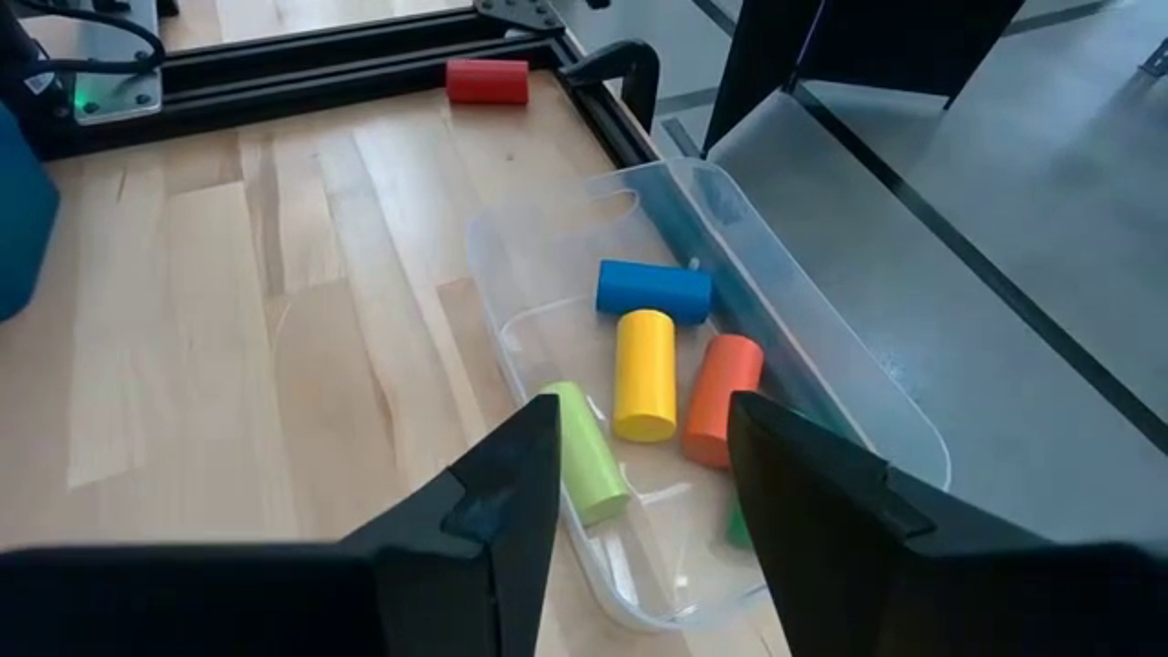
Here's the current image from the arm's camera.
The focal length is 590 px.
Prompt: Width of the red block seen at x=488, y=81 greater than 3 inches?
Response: nope

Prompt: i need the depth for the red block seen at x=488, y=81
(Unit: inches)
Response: 17.3 inches

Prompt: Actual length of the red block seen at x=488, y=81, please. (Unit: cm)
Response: 6.1 centimeters

